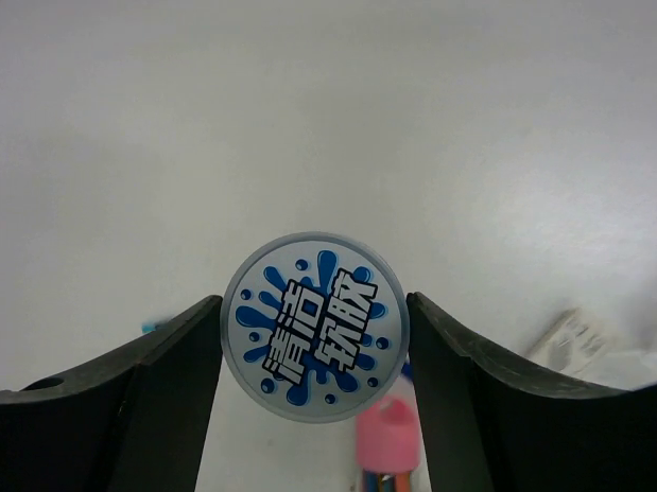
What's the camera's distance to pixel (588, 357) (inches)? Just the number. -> 9.8
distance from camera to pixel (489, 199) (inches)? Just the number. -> 11.5
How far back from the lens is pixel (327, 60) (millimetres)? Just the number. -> 337
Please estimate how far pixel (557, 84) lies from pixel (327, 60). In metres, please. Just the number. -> 0.171
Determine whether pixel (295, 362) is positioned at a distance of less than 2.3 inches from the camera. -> no
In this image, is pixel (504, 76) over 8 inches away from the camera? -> yes
